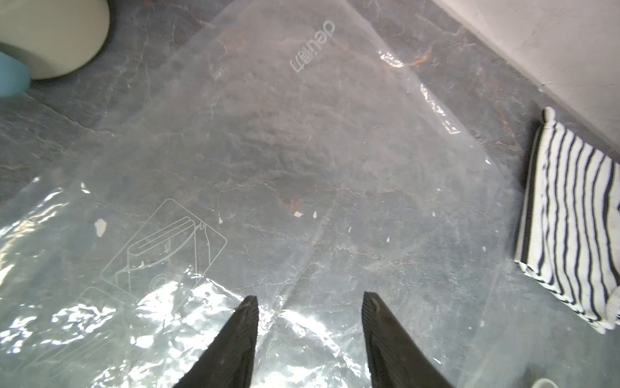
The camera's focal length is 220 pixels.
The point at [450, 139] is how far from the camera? Approximately 23.3 cm
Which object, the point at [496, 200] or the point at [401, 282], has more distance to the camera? The point at [496, 200]
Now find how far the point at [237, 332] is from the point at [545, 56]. Approximately 45.8 cm
